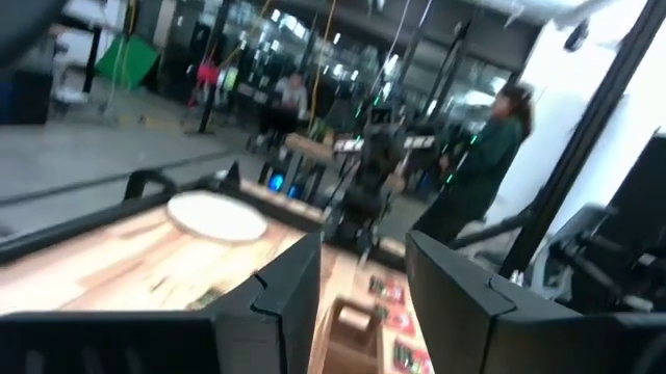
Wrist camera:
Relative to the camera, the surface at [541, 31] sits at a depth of 3.5 m.
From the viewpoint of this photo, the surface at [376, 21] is 3.9 m away.
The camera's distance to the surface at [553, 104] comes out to 3.5 m.
